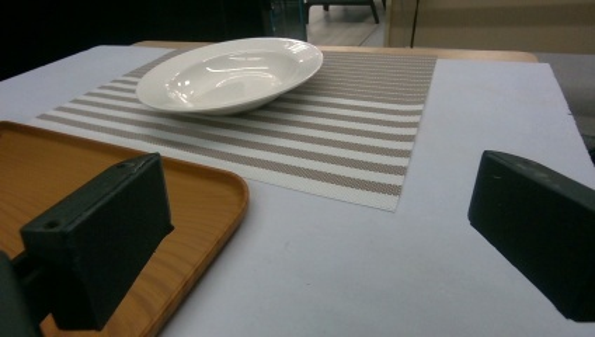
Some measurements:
Q: The spot at pixel x=260, y=160 and the spot at pixel x=263, y=322: which of them is farther from the lens? Reply in plain English.
A: The spot at pixel x=260, y=160 is farther.
Q: Calculate the distance from the spot at pixel x=260, y=160 to the spot at pixel x=366, y=174. Reply in plain English.
A: It's about 9.1 centimetres.
Q: The spot at pixel x=61, y=47 farther than the spot at pixel x=366, y=174 by? Reply in plain English.
A: It's 56.6 centimetres farther away.
Q: farther from camera: the spot at pixel x=229, y=232 than the spot at pixel x=35, y=194?
A: No
Q: The spot at pixel x=434, y=186 is how far from the camera? Reply in plain English.
A: 21.7 centimetres.
